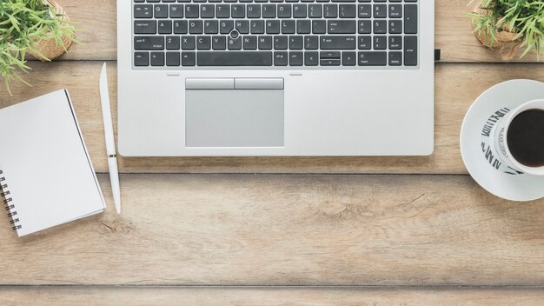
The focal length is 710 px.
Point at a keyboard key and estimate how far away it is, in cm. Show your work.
Position in the image: (235, 58)
Endpoints: (197, 58), (271, 58)
Span in pixels = 271 - 197 = 74 px
Actual span ≈ 8.8 cm
Depth = focal length × actual span / span in pixels = 710 × 8.8 / 74 = 84.4 cm
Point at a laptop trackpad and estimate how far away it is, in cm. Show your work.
Position in the image: (234, 117)
Endpoints: (185, 116), (283, 117)
Span in pixels = √((283 - 185)² + (117 - 116)²) = 98 px
Actual span ≈ 11.8 cm
Depth = focal length × actual span / span in pixels = 710 × 11.8 / 98 = 85.5 cm
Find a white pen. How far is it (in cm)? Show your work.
Position in the image: (109, 136)
Endpoints: (102, 68), (117, 212)
Span in pixels = √((117 - 102)² + (212 - 68)²) = 145 px
Actual span ≈ 17.9 cm
Depth = focal length × actual span / span in pixels = 710 × 17.9 / 145 = 87.6 cm
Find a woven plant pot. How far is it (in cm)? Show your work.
Position in the image: (500, 38)
Endpoints: (473, 11), (514, 52)
Span in pixels = √((514 - 473)² + (52 - 11)²) = 58 px
Actual span ≈ 7.1 cm
Depth = focal length × actual span / span in pixels = 710 × 7.1 / 58 = 86.9 cm
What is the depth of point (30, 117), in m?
0.87
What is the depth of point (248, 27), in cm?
84.3
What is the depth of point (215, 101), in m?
0.85
